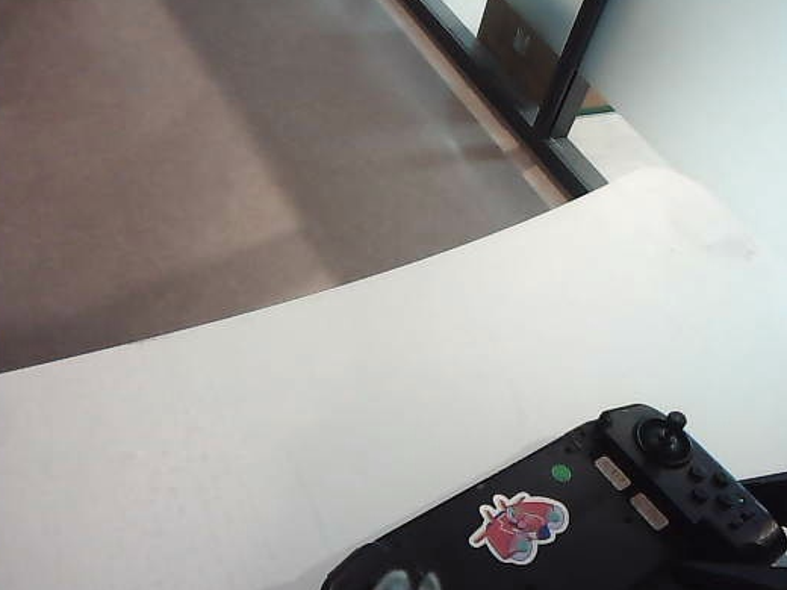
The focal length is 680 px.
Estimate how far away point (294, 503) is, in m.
0.32
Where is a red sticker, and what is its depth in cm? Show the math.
Pixel: (522, 522)
Edges: (479, 513), (554, 539)
Apparent size = √((554 − 479)² + (539 − 513)²) = 79 px
Actual size ≈ 3.6 cm
Depth = focal length × actual size ÷ apparent size = 680 × 3.6 ÷ 79 = 31.0 cm
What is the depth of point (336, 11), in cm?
188.9
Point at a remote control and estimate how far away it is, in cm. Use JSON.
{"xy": [550, 555], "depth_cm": 31.2}
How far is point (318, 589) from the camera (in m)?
0.30
